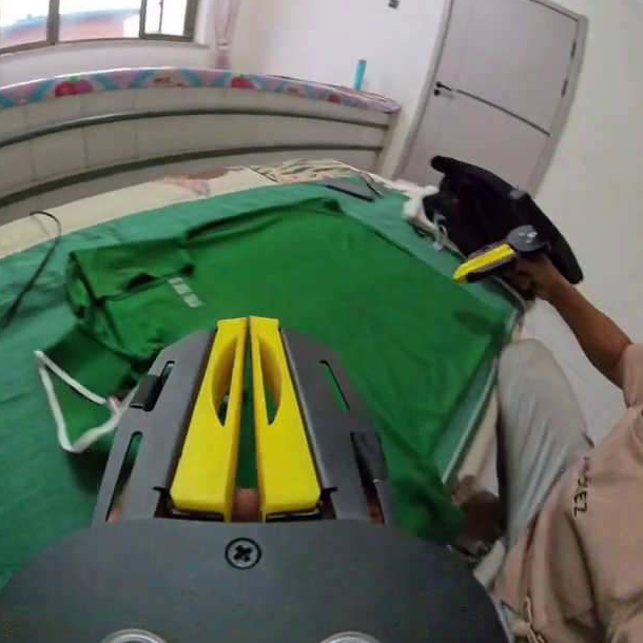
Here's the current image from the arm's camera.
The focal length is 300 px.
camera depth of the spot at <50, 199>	875 mm
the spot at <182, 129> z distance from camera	1209 mm
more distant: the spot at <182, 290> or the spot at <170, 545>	The spot at <182, 290>
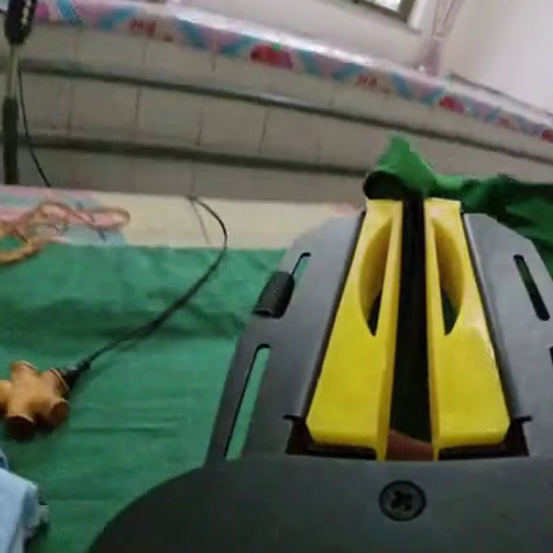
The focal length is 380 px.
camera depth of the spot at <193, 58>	1246 mm
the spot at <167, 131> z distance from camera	1402 mm
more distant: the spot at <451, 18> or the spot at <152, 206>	The spot at <451, 18>
